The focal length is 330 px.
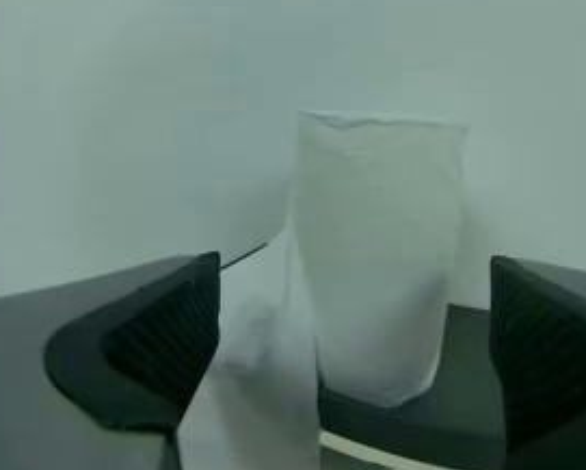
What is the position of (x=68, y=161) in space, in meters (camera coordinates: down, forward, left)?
(-0.070, 0.375, 0.281)

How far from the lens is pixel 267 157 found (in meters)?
0.207

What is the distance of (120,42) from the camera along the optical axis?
272 millimetres

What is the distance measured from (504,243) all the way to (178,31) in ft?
0.895

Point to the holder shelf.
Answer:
(422, 427)

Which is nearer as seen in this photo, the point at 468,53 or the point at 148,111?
the point at 468,53

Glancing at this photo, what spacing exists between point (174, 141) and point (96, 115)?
14.0 centimetres

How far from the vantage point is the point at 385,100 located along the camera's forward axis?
0.157 m

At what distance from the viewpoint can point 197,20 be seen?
211mm

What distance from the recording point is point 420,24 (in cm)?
13.3

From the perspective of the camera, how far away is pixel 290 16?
170 mm

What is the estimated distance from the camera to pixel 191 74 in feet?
0.743

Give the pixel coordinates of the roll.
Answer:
(377, 252)

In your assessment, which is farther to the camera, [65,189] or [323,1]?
[65,189]

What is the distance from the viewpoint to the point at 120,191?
0.314 metres

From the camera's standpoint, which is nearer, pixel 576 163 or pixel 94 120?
pixel 576 163

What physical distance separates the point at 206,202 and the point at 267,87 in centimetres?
9.9

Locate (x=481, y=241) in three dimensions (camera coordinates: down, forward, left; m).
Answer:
(0.009, 0.155, -0.094)

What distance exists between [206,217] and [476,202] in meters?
0.186
